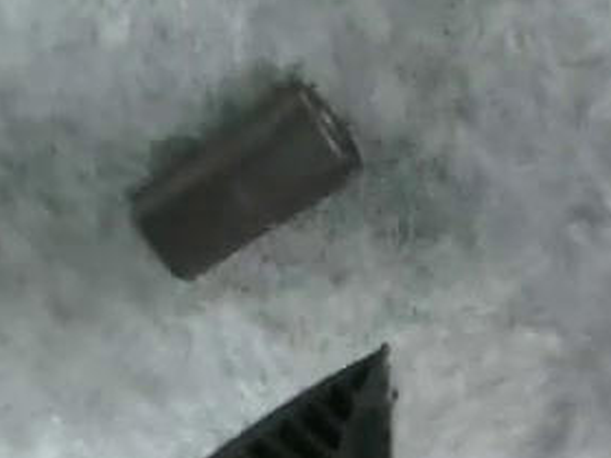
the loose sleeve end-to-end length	3.6 cm.
